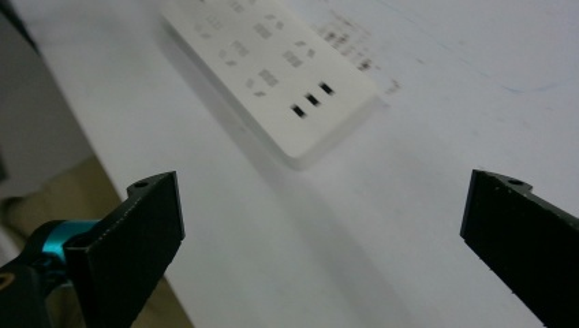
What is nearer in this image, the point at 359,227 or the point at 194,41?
the point at 359,227

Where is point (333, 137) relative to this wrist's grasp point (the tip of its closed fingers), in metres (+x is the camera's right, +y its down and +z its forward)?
(0.025, -0.027, 0.116)

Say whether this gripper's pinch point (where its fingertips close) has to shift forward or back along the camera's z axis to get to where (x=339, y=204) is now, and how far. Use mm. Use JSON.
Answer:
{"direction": "forward", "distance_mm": 114}

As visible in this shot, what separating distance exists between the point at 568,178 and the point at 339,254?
16.9 centimetres

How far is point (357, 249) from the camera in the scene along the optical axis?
21.4 centimetres

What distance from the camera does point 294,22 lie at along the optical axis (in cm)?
25.4

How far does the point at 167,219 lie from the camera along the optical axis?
8.8 centimetres

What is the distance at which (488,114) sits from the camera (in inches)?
9.05

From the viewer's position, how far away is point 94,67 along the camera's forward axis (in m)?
0.31

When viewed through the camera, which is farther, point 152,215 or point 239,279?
point 239,279

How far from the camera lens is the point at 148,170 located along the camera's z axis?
0.864 ft

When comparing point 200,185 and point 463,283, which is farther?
point 200,185

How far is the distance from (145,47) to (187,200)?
0.587 feet

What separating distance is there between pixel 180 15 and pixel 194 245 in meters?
0.21

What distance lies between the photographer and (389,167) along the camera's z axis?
0.753 ft

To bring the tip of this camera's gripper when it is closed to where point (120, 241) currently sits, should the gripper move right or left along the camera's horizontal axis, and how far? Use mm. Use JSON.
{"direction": "left", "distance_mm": 47}

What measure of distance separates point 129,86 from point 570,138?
37.9cm

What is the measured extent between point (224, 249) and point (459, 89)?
0.746ft

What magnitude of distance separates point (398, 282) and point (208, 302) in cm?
13.7

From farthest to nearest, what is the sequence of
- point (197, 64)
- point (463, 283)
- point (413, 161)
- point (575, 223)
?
point (197, 64)
point (413, 161)
point (463, 283)
point (575, 223)

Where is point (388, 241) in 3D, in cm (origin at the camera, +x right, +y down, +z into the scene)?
(7.1, 5.6, 21.3)

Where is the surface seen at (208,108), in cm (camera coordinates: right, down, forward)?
(-7.5, -5.1, 27.4)

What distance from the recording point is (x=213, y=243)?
23.3 cm

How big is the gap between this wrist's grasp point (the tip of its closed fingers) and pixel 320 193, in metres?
0.12

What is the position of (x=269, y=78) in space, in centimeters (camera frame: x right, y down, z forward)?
(-1.6, -6.8, 24.0)

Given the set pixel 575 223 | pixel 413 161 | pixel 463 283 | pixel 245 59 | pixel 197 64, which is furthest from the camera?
pixel 197 64

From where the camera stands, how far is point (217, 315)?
0.706 ft
